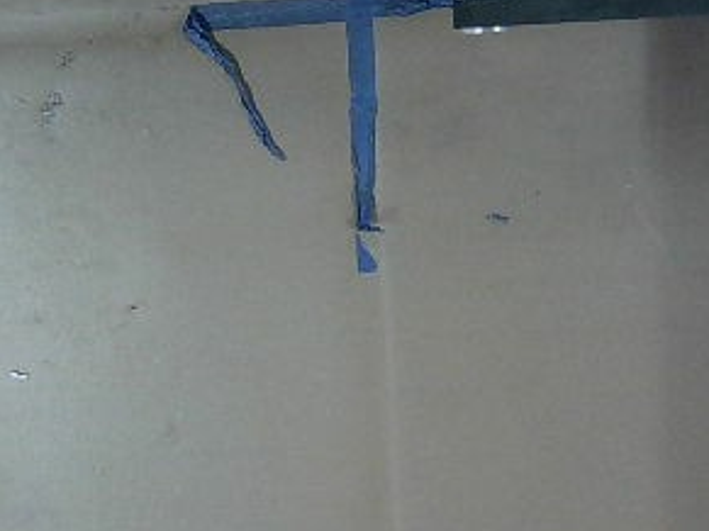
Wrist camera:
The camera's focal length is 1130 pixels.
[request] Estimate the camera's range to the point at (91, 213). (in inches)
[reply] ~16.9 in
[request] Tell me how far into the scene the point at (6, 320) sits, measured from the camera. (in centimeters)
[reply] ~43.7 cm
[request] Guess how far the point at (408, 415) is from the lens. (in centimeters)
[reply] ~45.7 cm
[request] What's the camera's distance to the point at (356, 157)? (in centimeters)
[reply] ~43.1 cm
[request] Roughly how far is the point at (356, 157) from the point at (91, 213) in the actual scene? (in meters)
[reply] ~0.104 m
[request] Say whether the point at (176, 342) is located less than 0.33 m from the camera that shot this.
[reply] no
